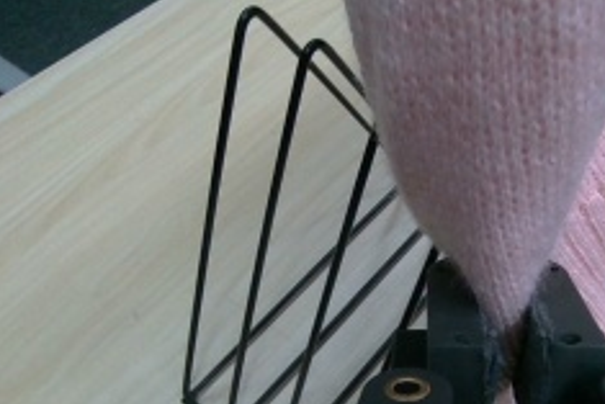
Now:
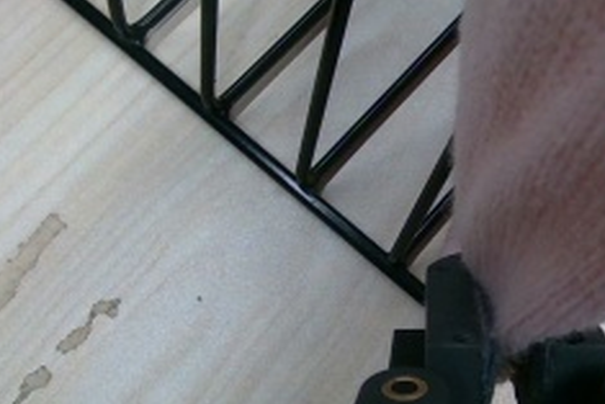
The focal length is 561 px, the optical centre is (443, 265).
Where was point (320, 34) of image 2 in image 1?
out of view
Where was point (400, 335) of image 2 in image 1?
on the gripper
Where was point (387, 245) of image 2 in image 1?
out of view
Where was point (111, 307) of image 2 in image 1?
out of view
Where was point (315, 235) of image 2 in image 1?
out of view
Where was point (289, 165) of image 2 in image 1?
out of view
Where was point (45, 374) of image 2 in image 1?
out of view
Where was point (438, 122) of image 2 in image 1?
out of view
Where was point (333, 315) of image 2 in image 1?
out of view
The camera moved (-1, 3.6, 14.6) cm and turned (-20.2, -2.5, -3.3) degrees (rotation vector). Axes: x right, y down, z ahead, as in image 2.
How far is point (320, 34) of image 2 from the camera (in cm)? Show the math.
In image 1: out of view, so can't triangulate
Estimated depth ~ 15.9 cm
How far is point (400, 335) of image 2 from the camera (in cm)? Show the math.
In image 1: it moves with the camera, so can't triangulate
Estimated depth ~ 9.9 cm
